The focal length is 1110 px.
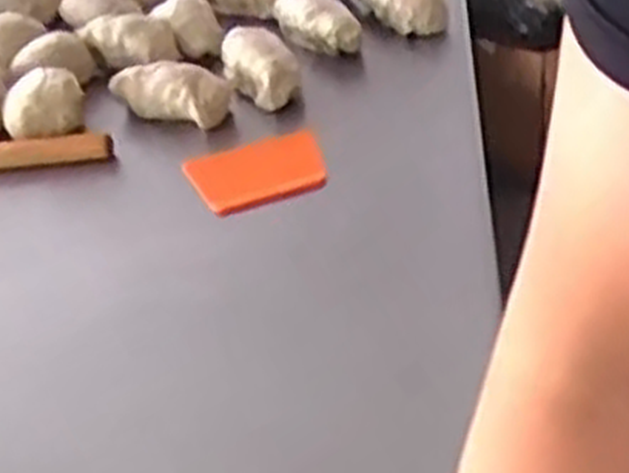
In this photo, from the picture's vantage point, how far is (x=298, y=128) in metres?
1.132

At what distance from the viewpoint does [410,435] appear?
2.951 feet

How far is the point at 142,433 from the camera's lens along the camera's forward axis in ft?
2.941

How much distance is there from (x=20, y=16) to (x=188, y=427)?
2.150 feet

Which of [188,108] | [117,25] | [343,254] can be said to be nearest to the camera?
[343,254]

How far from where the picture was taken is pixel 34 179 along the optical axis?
1134 mm

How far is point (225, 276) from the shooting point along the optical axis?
0.974 meters

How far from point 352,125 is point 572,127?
0.777m

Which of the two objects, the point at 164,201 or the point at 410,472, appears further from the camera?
the point at 164,201

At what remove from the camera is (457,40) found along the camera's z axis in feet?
4.043

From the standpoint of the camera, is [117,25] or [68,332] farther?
[117,25]

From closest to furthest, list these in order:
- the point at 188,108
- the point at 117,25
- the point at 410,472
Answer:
the point at 410,472
the point at 188,108
the point at 117,25

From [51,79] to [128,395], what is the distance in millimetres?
403

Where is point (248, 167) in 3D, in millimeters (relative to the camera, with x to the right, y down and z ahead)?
(-63, -67, 1081)

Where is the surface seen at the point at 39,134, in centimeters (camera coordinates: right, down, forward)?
(-28.3, -10.5, 115.6)

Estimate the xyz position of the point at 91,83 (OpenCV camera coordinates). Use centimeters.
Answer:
(-24.4, -16.7, 122.3)

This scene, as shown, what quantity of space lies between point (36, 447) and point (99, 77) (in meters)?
0.498

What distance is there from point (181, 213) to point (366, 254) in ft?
0.593

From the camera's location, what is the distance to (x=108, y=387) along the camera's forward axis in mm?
913

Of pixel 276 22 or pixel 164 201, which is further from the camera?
pixel 276 22

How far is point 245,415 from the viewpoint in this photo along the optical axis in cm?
91.5

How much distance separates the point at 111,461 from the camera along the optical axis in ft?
2.898

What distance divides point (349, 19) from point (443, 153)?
243mm
